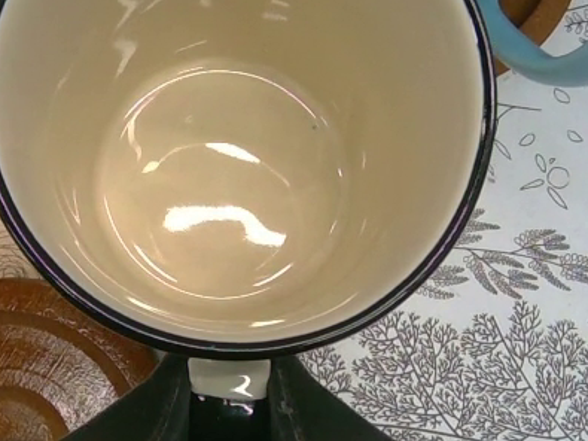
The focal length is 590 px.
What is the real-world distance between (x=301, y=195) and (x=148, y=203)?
1.42 inches

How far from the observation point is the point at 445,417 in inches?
8.17

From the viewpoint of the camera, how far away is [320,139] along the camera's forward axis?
0.141 m

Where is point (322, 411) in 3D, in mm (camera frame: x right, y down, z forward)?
(4, 30, 90)

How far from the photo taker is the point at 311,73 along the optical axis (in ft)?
0.446

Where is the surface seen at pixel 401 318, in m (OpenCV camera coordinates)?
(0.037, 0.034, 0.207)

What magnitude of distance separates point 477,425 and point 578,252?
0.237ft

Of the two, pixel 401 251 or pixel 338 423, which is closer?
pixel 338 423

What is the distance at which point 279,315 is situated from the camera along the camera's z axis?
0.120 metres

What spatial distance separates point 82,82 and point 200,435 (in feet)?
0.242

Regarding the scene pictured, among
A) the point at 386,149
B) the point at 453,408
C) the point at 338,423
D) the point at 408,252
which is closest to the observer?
the point at 338,423

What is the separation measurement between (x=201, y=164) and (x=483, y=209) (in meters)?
0.118

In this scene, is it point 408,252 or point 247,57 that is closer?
point 408,252

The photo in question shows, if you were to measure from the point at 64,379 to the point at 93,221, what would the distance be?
0.257 feet

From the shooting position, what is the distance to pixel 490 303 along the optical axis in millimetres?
213

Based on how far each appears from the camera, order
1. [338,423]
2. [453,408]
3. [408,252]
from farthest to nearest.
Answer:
[453,408] > [408,252] > [338,423]

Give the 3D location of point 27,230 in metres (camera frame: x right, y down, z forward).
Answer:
(-0.044, 0.001, 0.092)

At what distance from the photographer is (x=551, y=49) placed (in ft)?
0.732

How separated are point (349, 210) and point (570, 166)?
12.1 centimetres

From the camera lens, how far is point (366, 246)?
124 millimetres

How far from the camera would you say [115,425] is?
0.081 metres

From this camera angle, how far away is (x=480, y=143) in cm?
10.4
